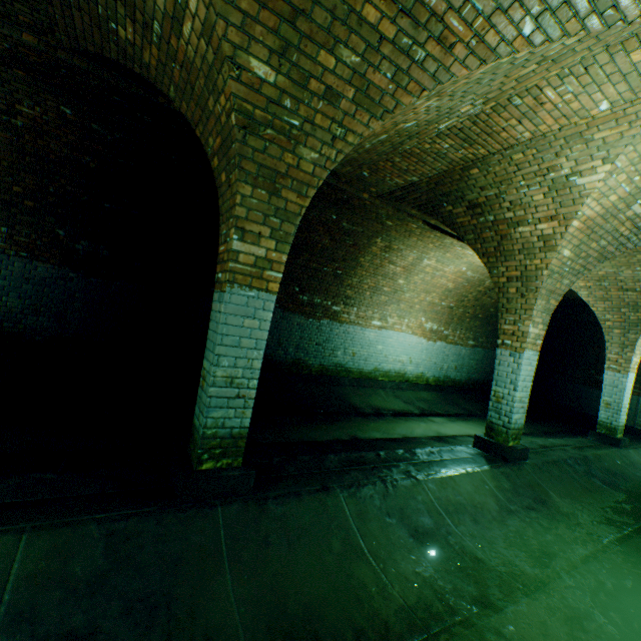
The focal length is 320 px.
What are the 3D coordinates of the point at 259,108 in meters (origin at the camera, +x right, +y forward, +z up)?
(-0.47, 2.49, 1.65)

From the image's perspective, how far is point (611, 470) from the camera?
6.51m

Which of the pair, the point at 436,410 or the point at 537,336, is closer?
the point at 537,336

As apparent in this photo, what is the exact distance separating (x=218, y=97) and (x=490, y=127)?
125 inches

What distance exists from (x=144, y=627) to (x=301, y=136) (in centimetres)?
359

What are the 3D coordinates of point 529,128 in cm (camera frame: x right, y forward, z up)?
(245, 376, 225)

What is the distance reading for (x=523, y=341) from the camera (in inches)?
212

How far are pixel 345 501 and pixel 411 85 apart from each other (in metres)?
3.91

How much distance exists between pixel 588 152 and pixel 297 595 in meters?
5.40

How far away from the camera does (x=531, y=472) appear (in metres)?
5.20

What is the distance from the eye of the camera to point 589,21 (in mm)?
2436

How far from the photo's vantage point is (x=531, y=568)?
10.5 ft

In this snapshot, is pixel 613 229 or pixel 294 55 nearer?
pixel 294 55

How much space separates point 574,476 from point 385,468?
4.08m

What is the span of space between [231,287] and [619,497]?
727 centimetres

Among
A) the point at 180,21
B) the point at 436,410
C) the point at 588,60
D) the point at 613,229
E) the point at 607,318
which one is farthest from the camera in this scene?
the point at 436,410

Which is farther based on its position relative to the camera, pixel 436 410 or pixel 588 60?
pixel 436 410

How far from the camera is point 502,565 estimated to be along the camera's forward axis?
3164mm

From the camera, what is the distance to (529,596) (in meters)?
3.00

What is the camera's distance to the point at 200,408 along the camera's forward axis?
116 inches

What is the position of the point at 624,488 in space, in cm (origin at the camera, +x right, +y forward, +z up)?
(562, 593, -310)

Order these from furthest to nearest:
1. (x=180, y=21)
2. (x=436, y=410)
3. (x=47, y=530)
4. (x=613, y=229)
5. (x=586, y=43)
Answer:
(x=436, y=410)
(x=613, y=229)
(x=586, y=43)
(x=180, y=21)
(x=47, y=530)

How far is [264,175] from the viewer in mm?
2730
